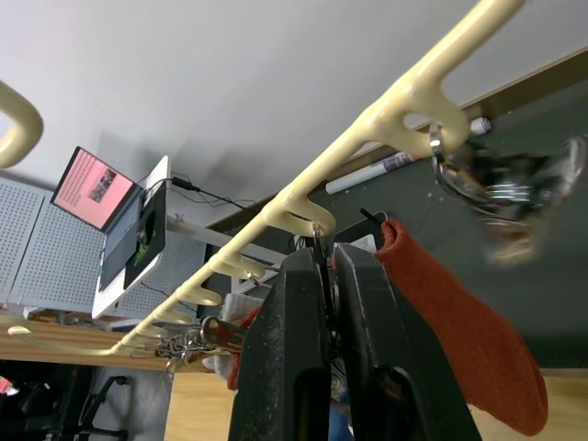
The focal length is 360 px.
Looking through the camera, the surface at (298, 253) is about 9 centimetres away.
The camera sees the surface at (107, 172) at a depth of 108 centimetres.
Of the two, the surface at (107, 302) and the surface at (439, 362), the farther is the surface at (107, 302).
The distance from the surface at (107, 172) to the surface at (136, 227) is 20 centimetres.
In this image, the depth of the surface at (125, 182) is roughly 110 centimetres.
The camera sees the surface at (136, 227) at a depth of 104 centimetres.
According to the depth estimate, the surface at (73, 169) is 108 centimetres from the camera.
